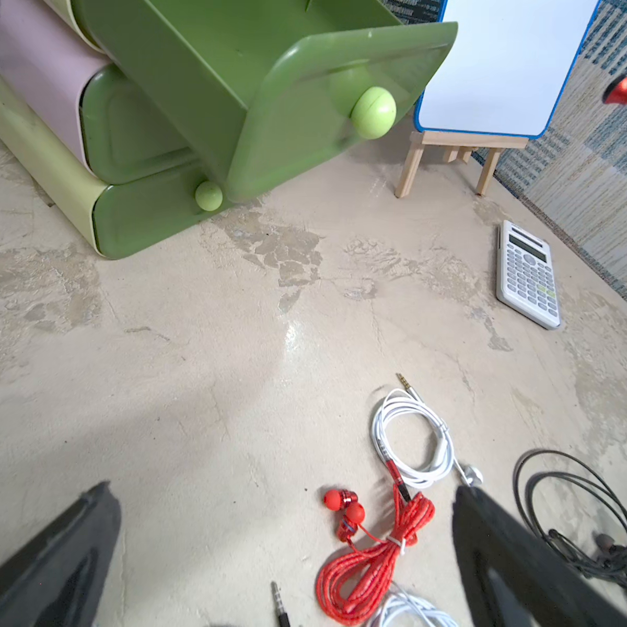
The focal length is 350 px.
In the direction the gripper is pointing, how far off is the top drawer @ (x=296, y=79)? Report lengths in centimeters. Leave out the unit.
8.5
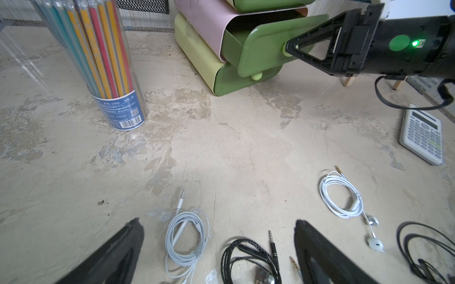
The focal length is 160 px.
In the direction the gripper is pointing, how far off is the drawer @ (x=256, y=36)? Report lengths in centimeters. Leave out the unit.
19.1
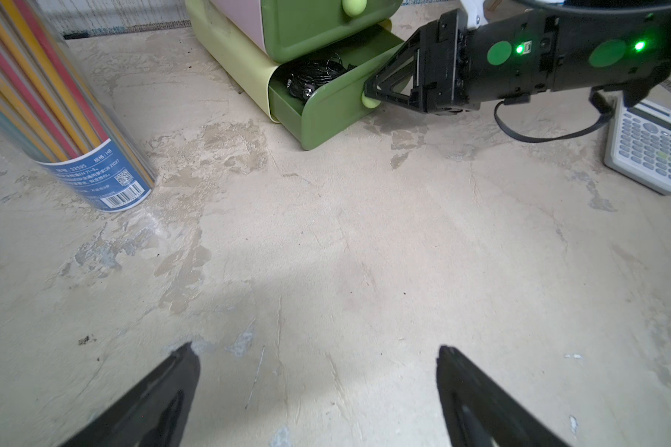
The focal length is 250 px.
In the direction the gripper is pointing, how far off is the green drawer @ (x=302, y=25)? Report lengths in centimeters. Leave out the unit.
21.3
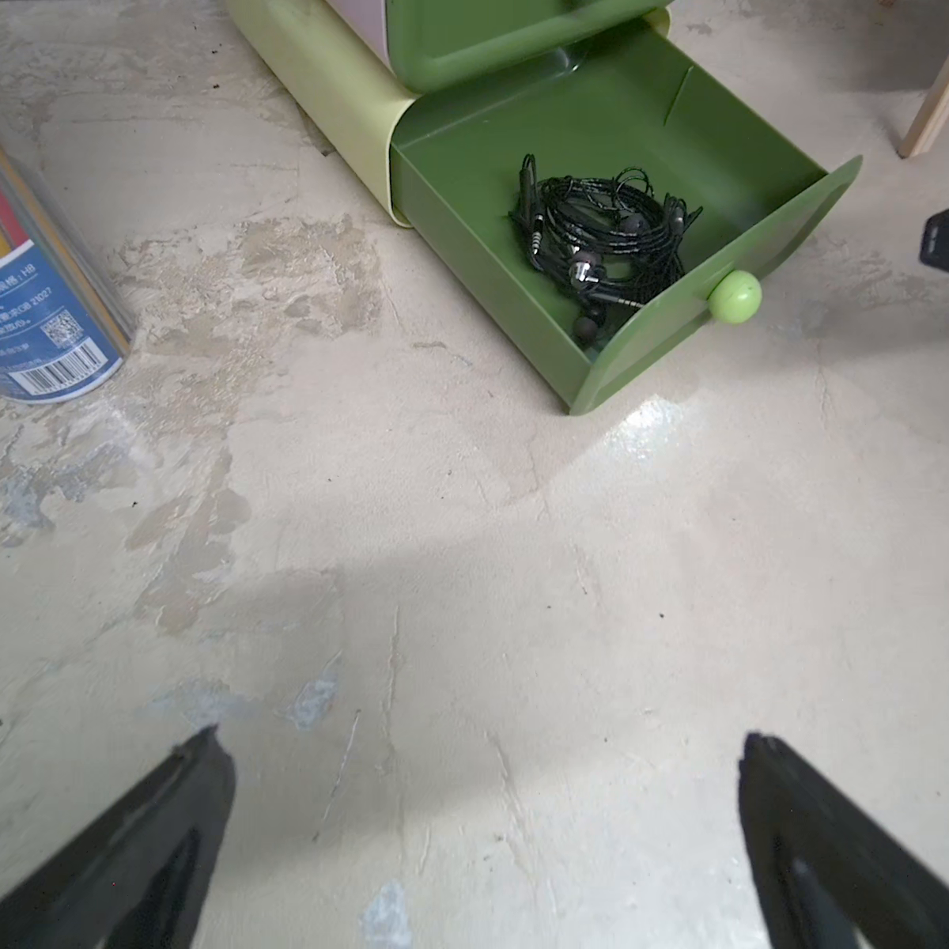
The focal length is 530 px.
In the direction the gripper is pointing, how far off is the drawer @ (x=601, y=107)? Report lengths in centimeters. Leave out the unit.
36.6
